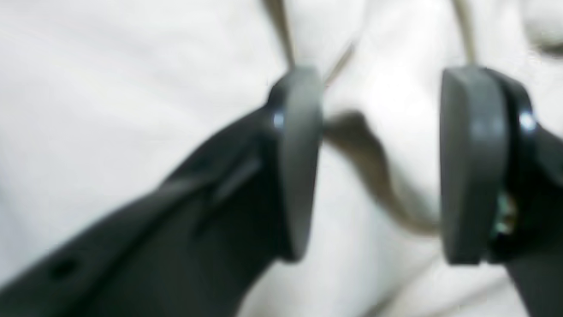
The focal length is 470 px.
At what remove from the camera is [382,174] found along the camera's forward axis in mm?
176

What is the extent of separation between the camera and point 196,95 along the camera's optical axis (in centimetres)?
17.1

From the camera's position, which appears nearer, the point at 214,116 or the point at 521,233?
the point at 521,233

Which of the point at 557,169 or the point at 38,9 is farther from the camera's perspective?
the point at 38,9

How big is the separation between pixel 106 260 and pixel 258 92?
111 millimetres

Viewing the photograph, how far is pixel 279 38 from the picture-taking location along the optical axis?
17.2 cm

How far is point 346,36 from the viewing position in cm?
17.2

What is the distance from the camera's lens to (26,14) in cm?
16.5

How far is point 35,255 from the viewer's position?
0.17 metres

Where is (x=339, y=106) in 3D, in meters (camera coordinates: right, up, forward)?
(0.022, 0.019, 0.171)

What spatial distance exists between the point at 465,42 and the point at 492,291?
0.10m

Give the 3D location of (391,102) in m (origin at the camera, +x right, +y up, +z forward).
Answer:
(0.041, 0.021, 0.168)

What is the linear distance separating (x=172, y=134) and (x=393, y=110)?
0.08 m

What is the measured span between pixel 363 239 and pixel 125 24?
11.2 centimetres

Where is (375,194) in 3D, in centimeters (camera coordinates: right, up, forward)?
(3.6, -1.4, 17.7)

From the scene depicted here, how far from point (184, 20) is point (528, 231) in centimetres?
13.3

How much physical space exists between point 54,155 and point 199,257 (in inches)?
4.11

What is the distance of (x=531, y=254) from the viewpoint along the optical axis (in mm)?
83

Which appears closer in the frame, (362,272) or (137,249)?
(137,249)

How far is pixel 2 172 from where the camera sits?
168 millimetres

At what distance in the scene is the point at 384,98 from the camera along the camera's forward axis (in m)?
0.17
